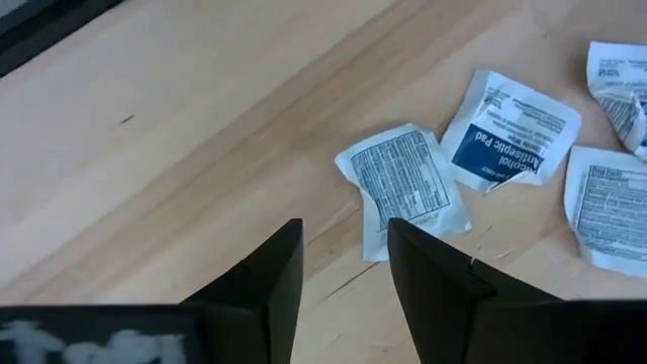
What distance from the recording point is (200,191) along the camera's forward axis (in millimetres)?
136

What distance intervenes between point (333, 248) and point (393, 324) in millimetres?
42

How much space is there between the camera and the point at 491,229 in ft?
0.47

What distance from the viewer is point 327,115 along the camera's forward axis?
0.457 ft

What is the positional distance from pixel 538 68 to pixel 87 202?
202 mm

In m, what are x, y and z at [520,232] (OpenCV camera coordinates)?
(0.087, 0.023, 0.144)

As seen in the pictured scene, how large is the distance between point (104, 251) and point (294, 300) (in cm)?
9.3

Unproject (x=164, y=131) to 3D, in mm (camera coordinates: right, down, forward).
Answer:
(-65, -20, 135)

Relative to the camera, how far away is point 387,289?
14.0cm

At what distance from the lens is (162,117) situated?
0.14 m

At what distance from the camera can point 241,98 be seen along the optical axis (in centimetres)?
13.7

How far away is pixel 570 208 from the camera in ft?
0.47

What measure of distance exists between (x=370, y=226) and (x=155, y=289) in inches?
3.65

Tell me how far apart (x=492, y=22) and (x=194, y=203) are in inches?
5.95

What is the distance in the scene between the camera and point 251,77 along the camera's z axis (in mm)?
138

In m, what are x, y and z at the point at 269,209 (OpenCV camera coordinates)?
(-0.022, 0.012, 0.137)

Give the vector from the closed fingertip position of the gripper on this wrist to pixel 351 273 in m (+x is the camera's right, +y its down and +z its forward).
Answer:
(0.002, 0.021, 0.030)

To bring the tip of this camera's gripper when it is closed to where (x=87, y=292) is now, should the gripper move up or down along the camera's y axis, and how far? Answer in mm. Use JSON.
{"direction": "down", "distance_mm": 27}

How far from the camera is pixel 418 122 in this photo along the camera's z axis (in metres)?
0.14

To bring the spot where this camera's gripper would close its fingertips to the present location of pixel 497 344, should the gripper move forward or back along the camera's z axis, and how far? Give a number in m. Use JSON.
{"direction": "back", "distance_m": 0.054}

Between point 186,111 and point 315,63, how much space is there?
0.190ft

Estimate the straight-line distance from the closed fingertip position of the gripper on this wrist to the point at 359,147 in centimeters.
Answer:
4.3
